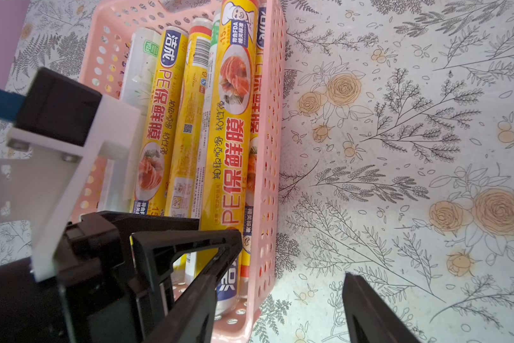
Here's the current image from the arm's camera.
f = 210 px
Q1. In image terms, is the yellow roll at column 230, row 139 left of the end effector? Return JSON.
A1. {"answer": true}

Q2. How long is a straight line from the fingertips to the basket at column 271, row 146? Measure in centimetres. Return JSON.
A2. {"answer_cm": 13.9}

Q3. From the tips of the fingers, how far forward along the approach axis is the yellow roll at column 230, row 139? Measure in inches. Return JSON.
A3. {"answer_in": 5.2}

